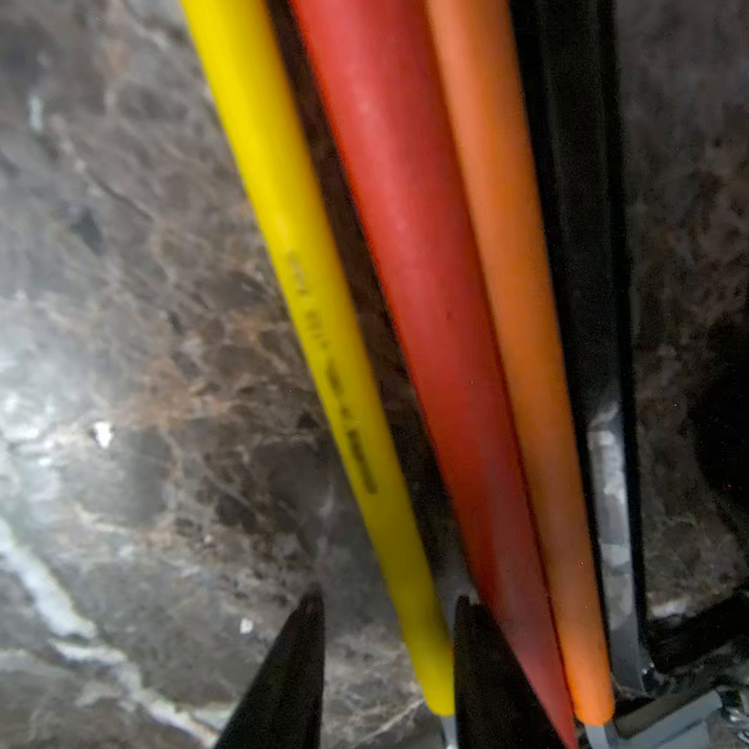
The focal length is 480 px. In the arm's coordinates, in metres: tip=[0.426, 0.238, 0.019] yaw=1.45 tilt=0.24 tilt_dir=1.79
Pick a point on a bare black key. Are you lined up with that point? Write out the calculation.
Bare black key: pixel (565, 169)
Where the gripper would land: (382, 603)
Error right in the picture ≈ 0.023 m
Error up in the picture ≈ 0.079 m
Picture right, in the arm's axes = (cos(yaw), sin(yaw)) = (cos(1.45), sin(1.45)) = (0.121, 0.993)
Picture up, in the arm's axes = (-sin(yaw), cos(yaw)) = (-0.993, 0.121)
Move = error right × picture right + error up × picture up = 0.023 × (0.121, 0.993) + 0.079 × (-0.993, 0.121) = (-0.076, 0.032) m
New position = tip + move = (0.426, 0.238) + (-0.076, 0.032) = (0.350, 0.270) m
Length of the move = √((-0.076)² + 0.032²) = 0.082 m
Lined up (within 0.02 m)? 0.082 ≥ 0.02, so no
